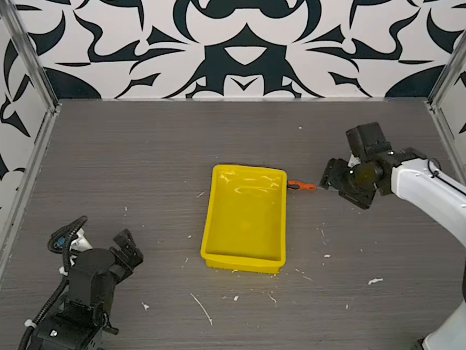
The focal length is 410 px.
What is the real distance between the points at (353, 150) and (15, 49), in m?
0.913
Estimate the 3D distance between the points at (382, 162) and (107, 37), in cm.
80.6
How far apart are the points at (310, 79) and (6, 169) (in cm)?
88.5
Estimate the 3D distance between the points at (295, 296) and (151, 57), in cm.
74.5
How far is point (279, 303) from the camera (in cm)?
85.6
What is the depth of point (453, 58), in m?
1.146
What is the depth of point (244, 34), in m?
1.110
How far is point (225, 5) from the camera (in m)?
1.044
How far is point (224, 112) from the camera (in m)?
1.273
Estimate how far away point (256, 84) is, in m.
1.237
